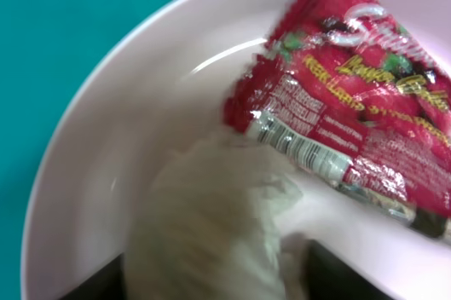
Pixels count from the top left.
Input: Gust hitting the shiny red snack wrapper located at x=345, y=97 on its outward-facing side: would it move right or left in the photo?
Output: left
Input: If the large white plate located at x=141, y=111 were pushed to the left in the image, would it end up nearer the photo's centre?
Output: no
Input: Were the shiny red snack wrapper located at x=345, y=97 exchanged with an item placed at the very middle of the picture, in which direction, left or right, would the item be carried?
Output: right
